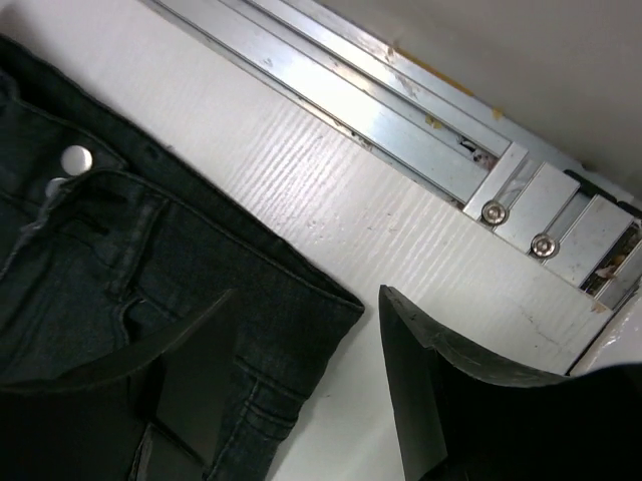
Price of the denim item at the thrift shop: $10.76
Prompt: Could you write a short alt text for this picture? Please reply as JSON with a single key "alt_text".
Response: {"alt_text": "Dark denim garment on a pale wood-grain surface beside a metal rail, with black gripper fingers in the foreground"}

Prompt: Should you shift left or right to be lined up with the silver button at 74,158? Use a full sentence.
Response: For alignment with the silver button at 74,158, the direction of travel is left.

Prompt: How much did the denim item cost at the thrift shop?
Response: It cost $10.76

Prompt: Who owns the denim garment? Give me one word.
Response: Unknown

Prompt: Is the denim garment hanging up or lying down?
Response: It is lying down on the pale surface.

